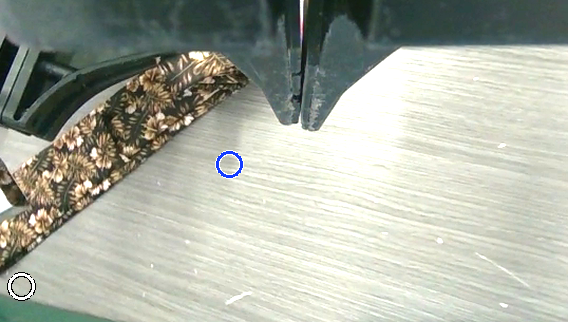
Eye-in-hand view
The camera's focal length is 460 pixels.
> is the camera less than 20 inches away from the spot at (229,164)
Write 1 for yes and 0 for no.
1
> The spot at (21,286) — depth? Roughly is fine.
17 inches.
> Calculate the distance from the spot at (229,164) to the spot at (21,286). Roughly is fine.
10 inches.
